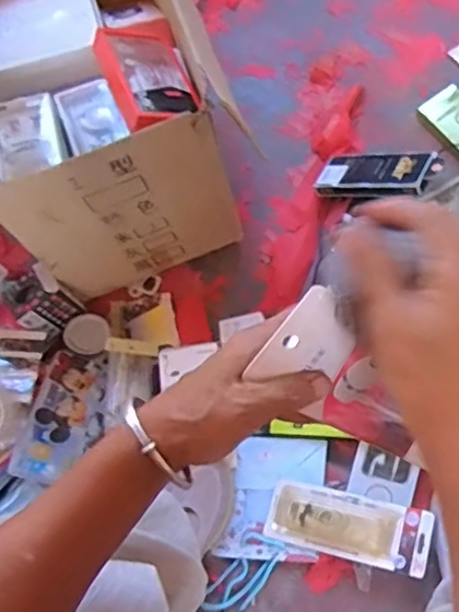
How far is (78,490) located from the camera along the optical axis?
0.351m

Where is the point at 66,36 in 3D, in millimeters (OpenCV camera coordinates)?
(-206, -354, 902)

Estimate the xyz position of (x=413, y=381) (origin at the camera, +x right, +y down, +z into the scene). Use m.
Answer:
(0.092, 0.038, 0.298)

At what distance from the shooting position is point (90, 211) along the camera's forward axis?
789 mm

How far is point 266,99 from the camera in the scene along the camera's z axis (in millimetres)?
1062

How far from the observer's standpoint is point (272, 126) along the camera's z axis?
3.370ft

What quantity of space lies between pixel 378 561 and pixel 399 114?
680mm

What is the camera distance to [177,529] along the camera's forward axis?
74.9cm

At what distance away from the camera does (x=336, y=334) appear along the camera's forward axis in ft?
1.181

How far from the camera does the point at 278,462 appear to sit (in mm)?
825

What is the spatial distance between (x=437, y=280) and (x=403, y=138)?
73.8 cm

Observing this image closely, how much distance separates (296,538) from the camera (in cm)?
77.6

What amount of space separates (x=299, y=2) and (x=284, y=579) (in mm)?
924

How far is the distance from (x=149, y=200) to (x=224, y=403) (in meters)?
0.508

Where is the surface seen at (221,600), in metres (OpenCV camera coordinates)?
(-0.006, 0.369, 0.775)

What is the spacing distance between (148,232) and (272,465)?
1.144 ft

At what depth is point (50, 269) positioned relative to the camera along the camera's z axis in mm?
869

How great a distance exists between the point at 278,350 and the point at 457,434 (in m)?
0.112
